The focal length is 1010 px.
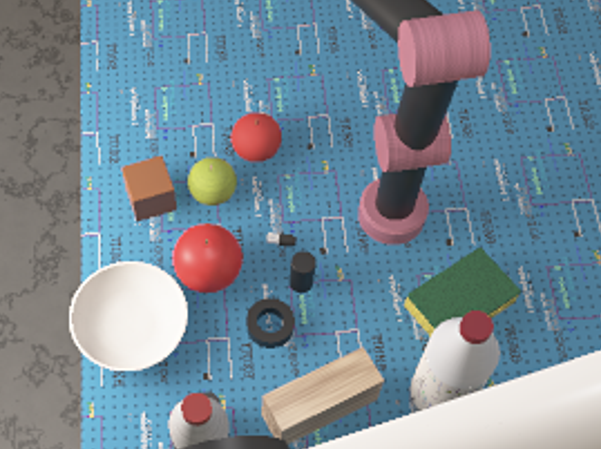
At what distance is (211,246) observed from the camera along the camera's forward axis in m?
1.181

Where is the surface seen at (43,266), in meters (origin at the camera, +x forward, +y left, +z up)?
(2.219, 0.576, -0.096)

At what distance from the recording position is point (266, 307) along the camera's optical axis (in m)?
1.212

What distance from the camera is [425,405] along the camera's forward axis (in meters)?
1.144

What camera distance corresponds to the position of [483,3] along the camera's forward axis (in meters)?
1.469

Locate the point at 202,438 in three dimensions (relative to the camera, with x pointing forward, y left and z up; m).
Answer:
(1.003, 0.098, -0.215)

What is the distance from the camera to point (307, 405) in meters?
1.107

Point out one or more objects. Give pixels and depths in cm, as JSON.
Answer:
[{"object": "sponge", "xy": [463, 291], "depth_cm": 122.1}, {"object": "block", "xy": [148, 188], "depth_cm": 124.1}, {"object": "bowl", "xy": [128, 316], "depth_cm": 121.3}]

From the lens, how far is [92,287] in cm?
120.7

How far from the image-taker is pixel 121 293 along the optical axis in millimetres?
1224

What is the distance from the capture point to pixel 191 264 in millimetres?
1180
